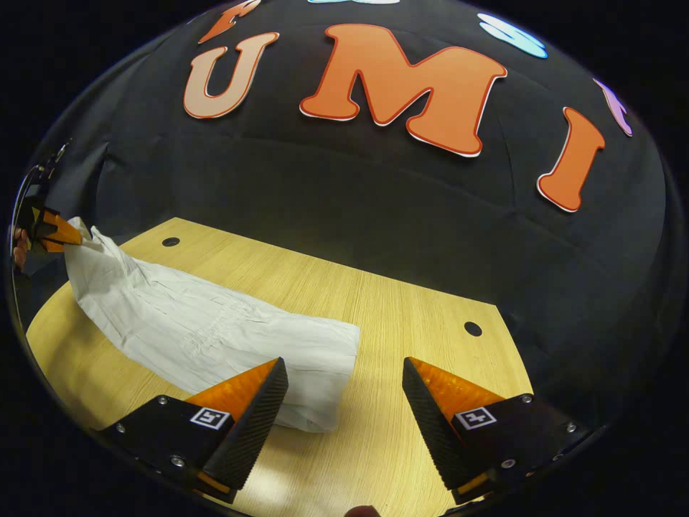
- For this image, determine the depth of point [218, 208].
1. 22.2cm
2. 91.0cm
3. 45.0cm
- 3. 45.0cm
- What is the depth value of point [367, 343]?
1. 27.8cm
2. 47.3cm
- 1. 27.8cm
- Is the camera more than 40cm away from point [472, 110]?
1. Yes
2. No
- 2. No
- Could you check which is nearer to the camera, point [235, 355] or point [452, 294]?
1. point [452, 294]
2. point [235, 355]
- 2. point [235, 355]
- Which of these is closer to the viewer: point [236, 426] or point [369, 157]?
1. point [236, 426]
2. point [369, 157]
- 1. point [236, 426]
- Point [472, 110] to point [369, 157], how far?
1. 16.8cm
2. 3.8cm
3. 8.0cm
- 1. 16.8cm
